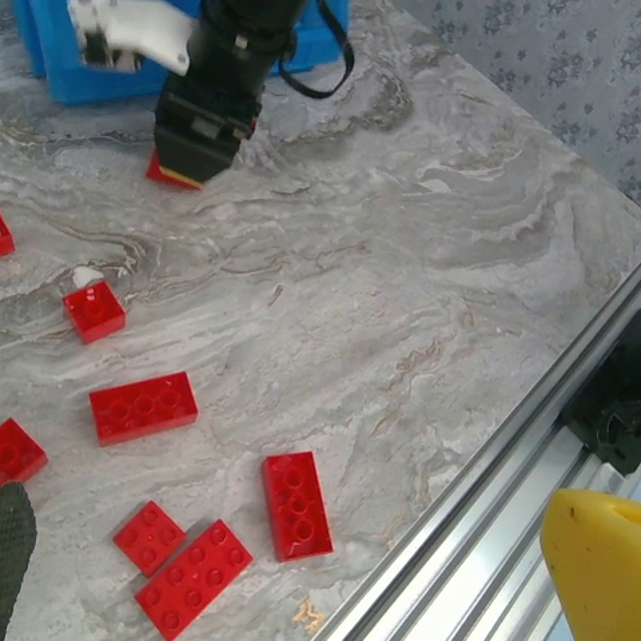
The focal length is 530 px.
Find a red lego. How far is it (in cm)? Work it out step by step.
Location: (290, 480)
Endpoints: (286, 454), (305, 555)
Size in the image = √((305 − 286)² + (555 − 454)²) = 103 px
Physical size ≈ 6.2 cm
Distance from the camera = focal length × physical size ÷ size in the image = 530 × 6.2 ÷ 103 = 31.9 cm
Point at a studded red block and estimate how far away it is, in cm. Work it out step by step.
Location: (175, 597)
Endpoints: (175, 559), (213, 600)
Size in the image = √((213 − 175)² + (600 − 559)²) = 56 px
Physical size ≈ 3.2 cm
Distance from the camera = focal length × physical size ÷ size in the image = 530 × 3.2 ÷ 56 = 30.3 cm
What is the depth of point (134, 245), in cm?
42.0
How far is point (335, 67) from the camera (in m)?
0.606
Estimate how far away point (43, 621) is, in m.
0.287
